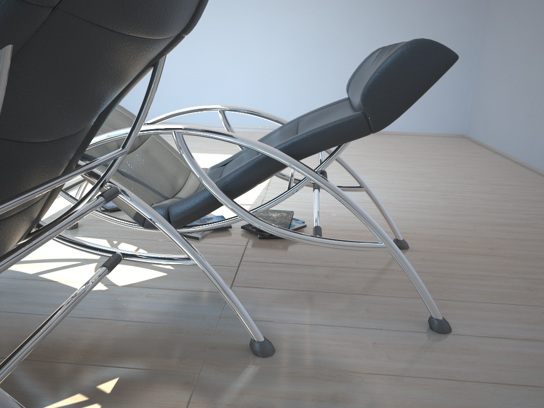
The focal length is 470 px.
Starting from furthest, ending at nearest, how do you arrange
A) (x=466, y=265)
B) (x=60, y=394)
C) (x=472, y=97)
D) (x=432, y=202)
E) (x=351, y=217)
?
(x=472, y=97) > (x=432, y=202) > (x=351, y=217) > (x=466, y=265) > (x=60, y=394)

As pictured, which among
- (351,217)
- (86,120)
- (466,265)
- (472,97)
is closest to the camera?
(86,120)

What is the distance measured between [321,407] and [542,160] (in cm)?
373

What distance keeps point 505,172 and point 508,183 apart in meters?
0.43

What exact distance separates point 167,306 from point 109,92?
0.98m

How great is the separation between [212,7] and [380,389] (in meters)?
5.63

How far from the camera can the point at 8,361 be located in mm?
898

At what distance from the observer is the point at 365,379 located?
4.47 feet

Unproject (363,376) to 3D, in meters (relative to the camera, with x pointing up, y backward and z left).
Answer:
(-0.50, -1.37, -0.27)

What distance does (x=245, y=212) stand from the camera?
1.57m

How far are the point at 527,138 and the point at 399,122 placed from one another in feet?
6.48

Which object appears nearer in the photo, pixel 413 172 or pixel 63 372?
pixel 63 372

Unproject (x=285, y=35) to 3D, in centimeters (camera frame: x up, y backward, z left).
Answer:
(214, -598, -17)

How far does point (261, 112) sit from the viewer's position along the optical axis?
7.30 ft

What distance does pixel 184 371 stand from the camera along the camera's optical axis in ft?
4.51

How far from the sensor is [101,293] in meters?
1.81

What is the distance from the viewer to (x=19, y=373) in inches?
52.9

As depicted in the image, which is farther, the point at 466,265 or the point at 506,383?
the point at 466,265

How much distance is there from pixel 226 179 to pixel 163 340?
566 millimetres

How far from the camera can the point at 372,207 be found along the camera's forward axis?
3.01 meters

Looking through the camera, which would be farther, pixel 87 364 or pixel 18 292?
pixel 18 292

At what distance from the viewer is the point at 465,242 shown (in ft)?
8.05

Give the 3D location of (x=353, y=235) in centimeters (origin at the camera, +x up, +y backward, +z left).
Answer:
(-17, -251, -43)
